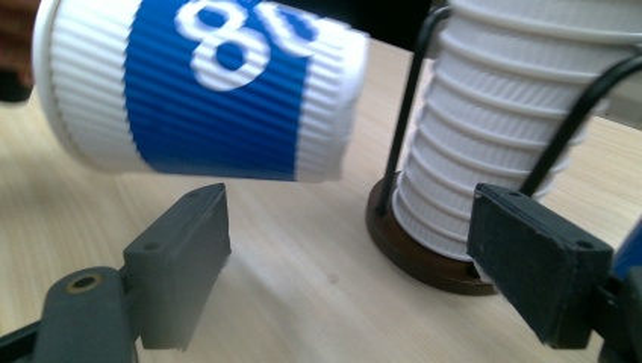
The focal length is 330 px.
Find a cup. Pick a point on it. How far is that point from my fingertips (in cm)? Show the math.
Where the fingertips would meet: at (346, 200), depth ≈ 11.2 cm
Cup: at (205, 91), depth ≈ 9.4 cm
Ahead = object depth - fingertip depth = 9.4 - 11.2 = -1.8 cm
Right of the fingertips ≈ -4.2 cm
Down from the fingertips ≈ -3.2 cm
Straight-line distance = sqrt(ahead^2 + right^2 + down^2) = sqrt((-1.8)^2 + (-4.2)^2 + (-3.2)^2) = 5.6 cm
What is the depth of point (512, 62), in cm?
12.6
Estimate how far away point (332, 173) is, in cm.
11.3
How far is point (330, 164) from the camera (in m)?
0.11
